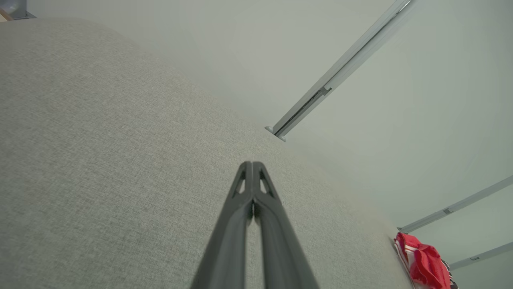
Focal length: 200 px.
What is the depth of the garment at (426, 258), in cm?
48.1
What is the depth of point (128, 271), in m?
0.149
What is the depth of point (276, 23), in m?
0.607
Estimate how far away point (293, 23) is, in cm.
60.4
